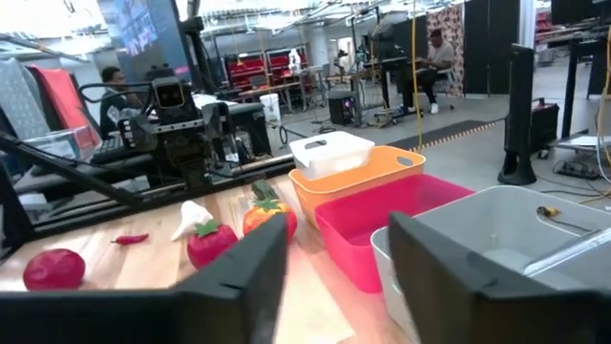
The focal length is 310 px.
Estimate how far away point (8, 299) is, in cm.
3.6
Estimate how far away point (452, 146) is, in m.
3.471
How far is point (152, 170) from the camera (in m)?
0.992
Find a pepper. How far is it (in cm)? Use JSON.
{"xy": [126, 239], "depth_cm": 55.0}
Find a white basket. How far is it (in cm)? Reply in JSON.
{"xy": [347, 156], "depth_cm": 58.7}
